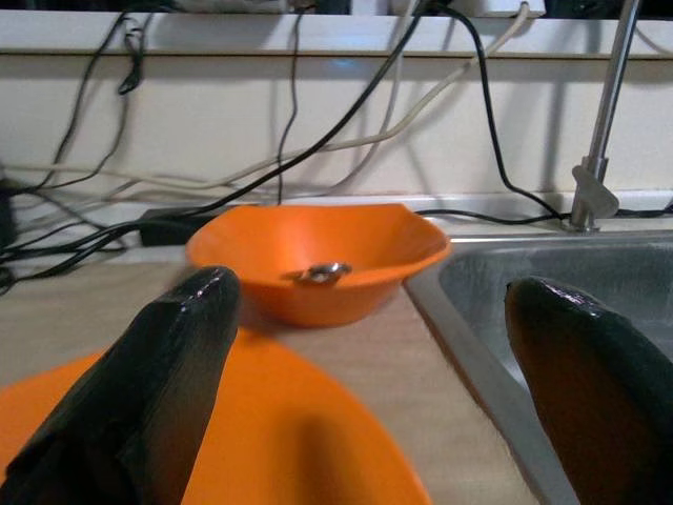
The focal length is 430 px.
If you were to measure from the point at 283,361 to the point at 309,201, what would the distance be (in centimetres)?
31.9

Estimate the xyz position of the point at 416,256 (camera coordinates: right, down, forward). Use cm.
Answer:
(5.7, 0.1, 32.2)

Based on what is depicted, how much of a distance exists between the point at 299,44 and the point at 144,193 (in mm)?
244

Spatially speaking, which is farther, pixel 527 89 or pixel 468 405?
pixel 527 89

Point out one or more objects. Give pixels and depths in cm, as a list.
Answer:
- bowl (317, 258): 37.9 cm

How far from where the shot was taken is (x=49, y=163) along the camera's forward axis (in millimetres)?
484

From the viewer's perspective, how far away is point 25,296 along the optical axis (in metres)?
0.341

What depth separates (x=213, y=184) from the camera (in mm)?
491

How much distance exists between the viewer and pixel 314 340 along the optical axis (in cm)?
27.5

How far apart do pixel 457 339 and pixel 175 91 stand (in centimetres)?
40.4

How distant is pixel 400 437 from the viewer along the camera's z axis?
192mm

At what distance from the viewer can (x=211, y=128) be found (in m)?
0.490

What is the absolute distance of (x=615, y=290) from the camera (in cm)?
49.7

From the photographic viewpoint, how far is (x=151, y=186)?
0.496 m

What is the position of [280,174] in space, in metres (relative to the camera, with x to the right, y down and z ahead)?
(-0.069, -0.090, 0.477)

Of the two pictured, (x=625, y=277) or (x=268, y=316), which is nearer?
(x=268, y=316)

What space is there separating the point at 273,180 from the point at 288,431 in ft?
1.171

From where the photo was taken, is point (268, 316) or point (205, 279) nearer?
point (205, 279)
